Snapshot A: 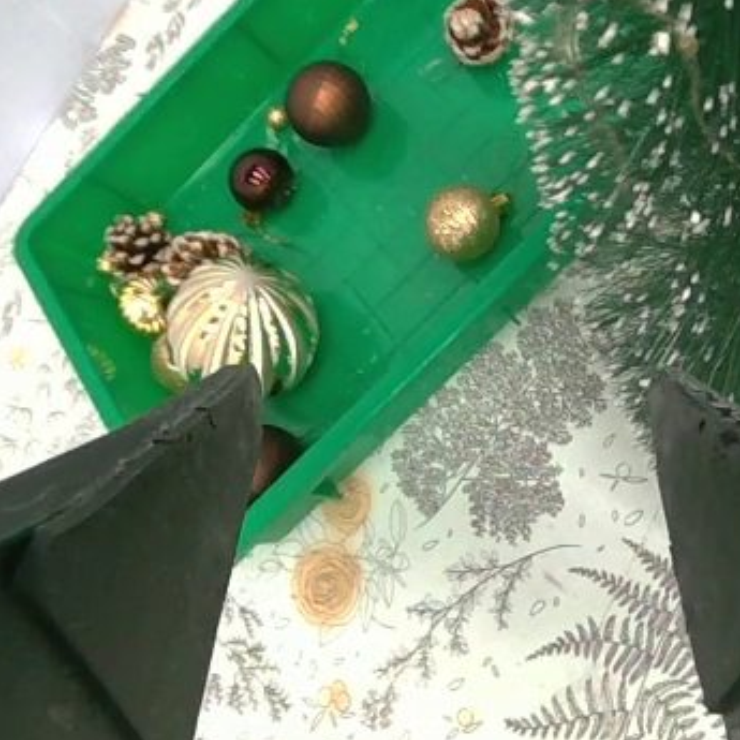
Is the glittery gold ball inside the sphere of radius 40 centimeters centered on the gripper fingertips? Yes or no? yes
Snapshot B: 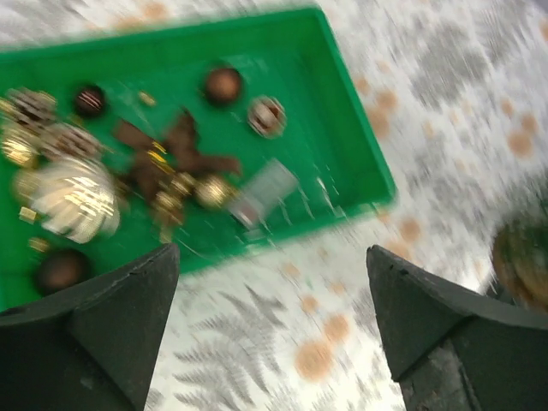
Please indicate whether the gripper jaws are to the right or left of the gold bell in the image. right
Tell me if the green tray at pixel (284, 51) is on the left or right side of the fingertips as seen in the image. right
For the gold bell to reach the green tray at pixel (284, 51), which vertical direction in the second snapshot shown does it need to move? up
